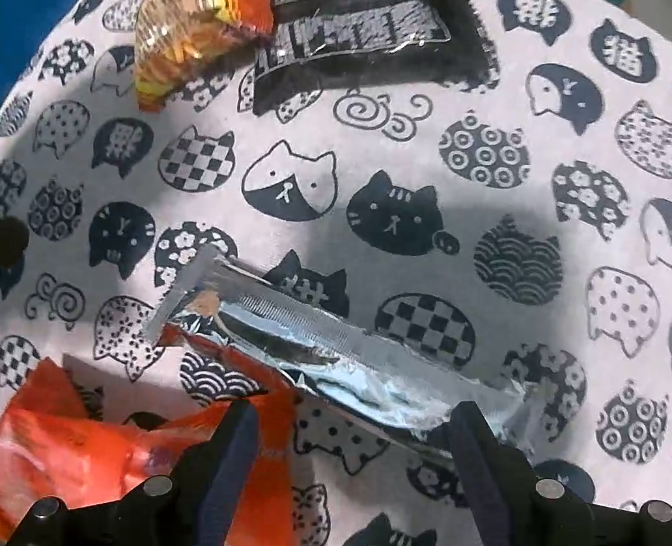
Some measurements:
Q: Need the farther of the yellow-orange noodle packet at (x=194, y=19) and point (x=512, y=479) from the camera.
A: the yellow-orange noodle packet at (x=194, y=19)
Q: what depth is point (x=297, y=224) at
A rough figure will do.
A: 17 cm
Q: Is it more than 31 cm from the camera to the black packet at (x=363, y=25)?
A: no
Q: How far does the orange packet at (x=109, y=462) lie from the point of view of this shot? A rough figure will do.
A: 10 cm
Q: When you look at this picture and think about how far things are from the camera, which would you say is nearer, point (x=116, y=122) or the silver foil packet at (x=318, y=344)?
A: the silver foil packet at (x=318, y=344)
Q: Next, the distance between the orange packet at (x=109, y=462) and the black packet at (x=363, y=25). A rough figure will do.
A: 19 cm
